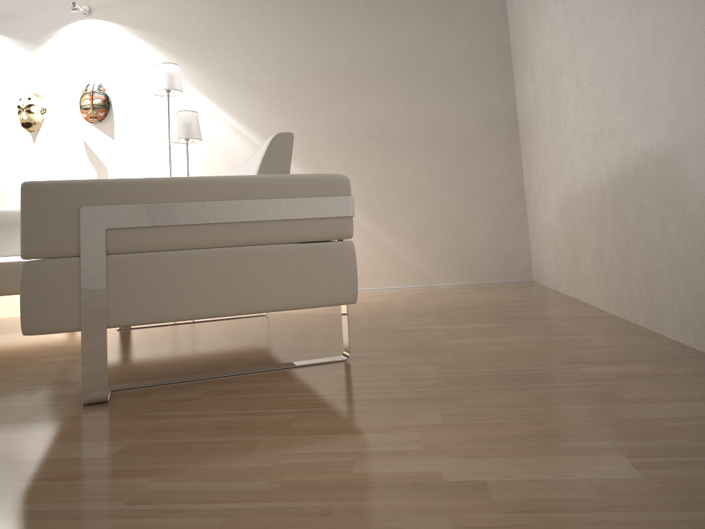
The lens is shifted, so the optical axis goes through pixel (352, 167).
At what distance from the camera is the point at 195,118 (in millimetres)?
4077

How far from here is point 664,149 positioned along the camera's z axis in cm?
185

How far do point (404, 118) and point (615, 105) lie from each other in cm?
235

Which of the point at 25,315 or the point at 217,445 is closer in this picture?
the point at 217,445

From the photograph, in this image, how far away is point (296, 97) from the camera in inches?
183

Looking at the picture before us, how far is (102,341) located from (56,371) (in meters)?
0.62

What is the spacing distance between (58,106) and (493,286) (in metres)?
3.66

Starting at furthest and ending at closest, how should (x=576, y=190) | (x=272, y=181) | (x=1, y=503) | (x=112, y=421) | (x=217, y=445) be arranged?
(x=576, y=190) > (x=272, y=181) > (x=112, y=421) > (x=217, y=445) > (x=1, y=503)

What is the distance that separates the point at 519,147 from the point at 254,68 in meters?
2.11

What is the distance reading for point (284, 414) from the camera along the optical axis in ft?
4.37

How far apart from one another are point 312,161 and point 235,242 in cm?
289

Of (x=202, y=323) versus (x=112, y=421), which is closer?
(x=112, y=421)

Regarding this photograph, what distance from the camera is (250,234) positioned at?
1.70 meters

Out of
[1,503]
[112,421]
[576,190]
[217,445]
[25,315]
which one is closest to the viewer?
[1,503]

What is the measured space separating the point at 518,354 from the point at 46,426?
1274 mm

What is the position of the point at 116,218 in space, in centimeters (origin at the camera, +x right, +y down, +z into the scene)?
(-62, 13, 160)

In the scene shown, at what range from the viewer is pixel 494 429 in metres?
1.14

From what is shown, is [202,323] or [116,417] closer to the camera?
[116,417]

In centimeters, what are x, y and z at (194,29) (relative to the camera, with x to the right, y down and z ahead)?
(-126, -111, 481)

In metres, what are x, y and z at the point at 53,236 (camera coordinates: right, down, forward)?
(-0.77, 0.18, 1.55)

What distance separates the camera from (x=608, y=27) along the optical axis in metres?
2.28

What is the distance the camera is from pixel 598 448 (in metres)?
1.01

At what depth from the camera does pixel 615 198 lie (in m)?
2.35
